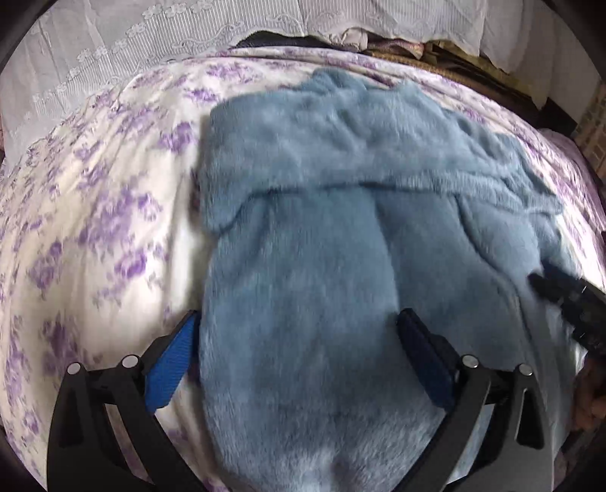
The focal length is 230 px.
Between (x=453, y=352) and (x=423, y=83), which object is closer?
(x=453, y=352)

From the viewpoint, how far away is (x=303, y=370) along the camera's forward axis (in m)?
0.080

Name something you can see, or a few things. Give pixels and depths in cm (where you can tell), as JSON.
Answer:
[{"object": "white bedspread", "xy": [113, 211], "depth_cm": 12.3}, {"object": "blue fleece garment", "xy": [322, 246], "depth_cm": 10.9}, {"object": "white lace curtain", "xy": [125, 49]}]

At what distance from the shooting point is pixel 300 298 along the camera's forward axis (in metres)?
0.093

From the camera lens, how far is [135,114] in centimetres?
21.0

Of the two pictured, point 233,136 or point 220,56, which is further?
point 220,56

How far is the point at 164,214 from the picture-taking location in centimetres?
12.8

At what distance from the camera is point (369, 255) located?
0.364ft

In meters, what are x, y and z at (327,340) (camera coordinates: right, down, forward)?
(0.011, 0.036, 0.086)

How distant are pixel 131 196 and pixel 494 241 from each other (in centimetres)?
26.0

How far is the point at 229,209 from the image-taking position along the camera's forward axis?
11.5 cm

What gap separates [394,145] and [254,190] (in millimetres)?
104

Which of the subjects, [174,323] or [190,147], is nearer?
[174,323]

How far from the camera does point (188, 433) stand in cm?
7.4

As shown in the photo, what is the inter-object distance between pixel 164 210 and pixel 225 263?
6.6 cm

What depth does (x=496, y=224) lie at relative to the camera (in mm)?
132

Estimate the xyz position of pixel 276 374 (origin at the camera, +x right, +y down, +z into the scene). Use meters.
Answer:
(-0.009, 0.048, 0.080)

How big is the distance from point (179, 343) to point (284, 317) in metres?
0.046
